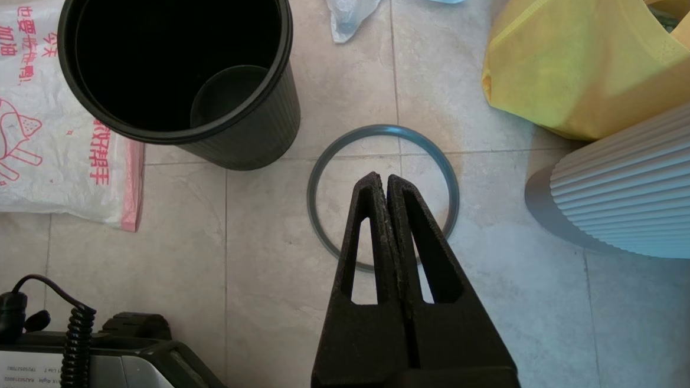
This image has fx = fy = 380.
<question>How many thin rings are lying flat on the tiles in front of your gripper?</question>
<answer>There is one ring lying on the tiles.</answer>
<question>What is the depth value of the new bag located at (36, 124)?</question>
<answer>625 mm</answer>
<question>Is the black bin located at (176, 76) at less than 400 mm from the camera? True or false?</question>
<answer>false</answer>
<question>closer to camera: pixel (242, 149) or pixel (196, 99)?</question>
<answer>pixel (242, 149)</answer>
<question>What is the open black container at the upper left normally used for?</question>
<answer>It is normally used for holding trash.</answer>
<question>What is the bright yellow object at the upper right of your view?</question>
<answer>It looks like a yellow bag.</answer>
